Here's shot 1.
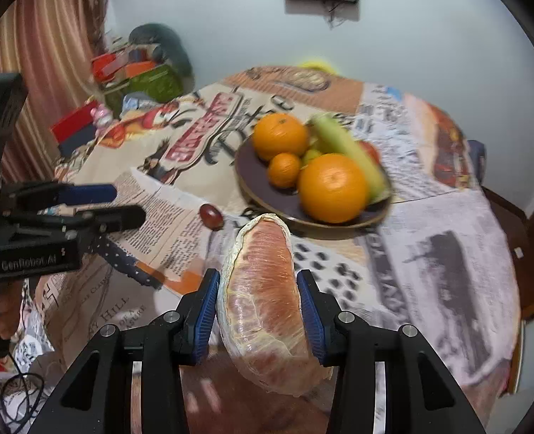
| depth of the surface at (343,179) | 0.170 m. |
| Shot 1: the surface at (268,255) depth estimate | 0.120 m. |
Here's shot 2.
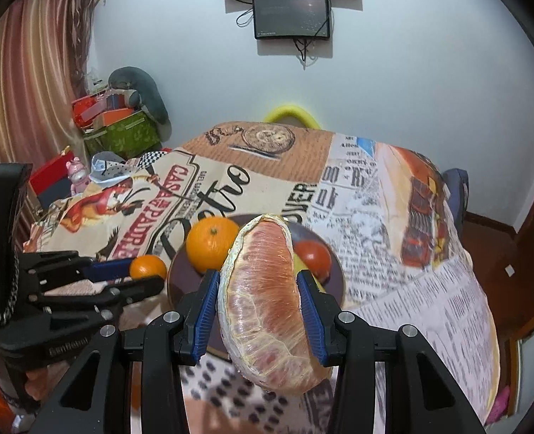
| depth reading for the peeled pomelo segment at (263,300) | 0.104 m. |
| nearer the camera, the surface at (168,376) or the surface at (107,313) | The surface at (168,376). |
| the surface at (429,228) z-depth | 0.293 m. |
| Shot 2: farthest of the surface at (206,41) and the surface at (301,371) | The surface at (206,41). |
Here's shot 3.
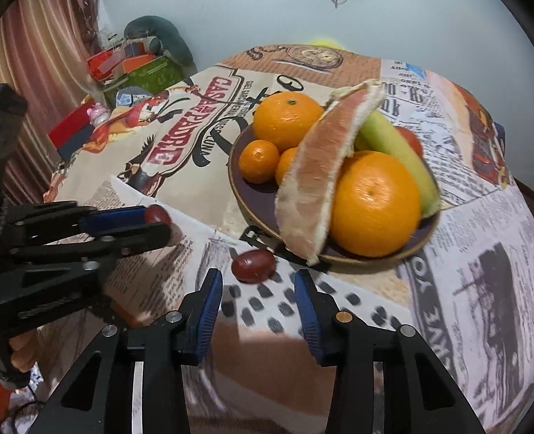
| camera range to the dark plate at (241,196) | 0.150 m. |
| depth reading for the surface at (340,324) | 0.071 m. |
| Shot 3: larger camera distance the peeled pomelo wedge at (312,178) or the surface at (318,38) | The surface at (318,38). |
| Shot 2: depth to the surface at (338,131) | 1.150 m. |
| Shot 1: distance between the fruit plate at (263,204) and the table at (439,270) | 0.198 m. |
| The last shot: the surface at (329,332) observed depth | 0.071 m. |
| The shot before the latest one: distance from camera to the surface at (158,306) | 0.207 m. |
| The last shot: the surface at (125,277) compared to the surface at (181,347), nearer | The surface at (181,347). |
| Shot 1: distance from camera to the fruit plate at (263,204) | 0.196 m. |
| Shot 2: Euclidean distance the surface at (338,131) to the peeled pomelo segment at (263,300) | 1.243 m. |
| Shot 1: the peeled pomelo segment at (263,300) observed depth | 0.103 m. |
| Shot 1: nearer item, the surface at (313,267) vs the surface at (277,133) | The surface at (313,267). |
